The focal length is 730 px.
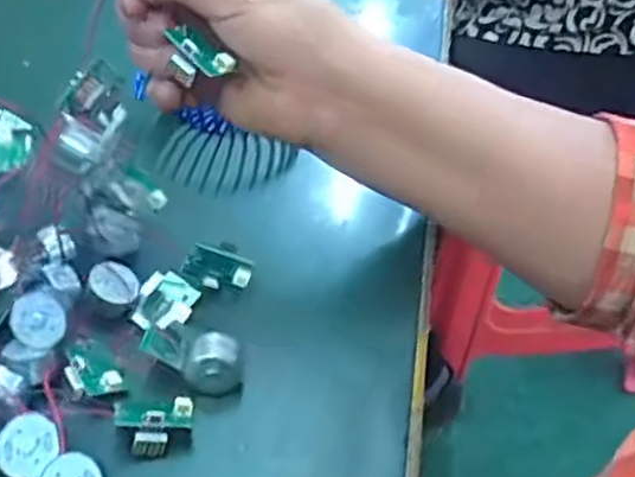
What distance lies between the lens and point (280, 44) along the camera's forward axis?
11.77 inches

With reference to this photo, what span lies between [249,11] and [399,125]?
8.0 centimetres

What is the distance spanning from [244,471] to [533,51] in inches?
23.34

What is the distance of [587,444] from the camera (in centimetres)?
105.1

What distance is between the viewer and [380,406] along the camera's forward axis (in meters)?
0.318

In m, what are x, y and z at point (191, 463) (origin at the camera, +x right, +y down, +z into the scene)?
(-0.050, 0.089, 0.289)

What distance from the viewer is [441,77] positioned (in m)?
0.336

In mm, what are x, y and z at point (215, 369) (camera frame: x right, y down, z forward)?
(-42, 54, 300)

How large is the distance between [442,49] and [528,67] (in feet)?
0.926

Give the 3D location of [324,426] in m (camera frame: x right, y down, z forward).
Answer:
(0.002, 0.078, 0.309)

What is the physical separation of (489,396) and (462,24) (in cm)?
54.7

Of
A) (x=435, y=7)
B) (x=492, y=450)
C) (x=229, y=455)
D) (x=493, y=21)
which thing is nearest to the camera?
(x=229, y=455)

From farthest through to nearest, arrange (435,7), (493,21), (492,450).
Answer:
(492,450) → (493,21) → (435,7)

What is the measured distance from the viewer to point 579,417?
106.7cm

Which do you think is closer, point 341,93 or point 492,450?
point 341,93

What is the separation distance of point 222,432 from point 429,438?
0.824 metres

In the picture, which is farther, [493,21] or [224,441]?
[493,21]

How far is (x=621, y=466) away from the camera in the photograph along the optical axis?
0.283 metres

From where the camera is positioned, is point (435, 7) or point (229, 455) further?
point (435, 7)

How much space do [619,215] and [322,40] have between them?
16.0 cm

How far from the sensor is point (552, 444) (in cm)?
105.6

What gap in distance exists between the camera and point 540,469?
3.415ft

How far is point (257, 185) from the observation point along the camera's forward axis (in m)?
0.416
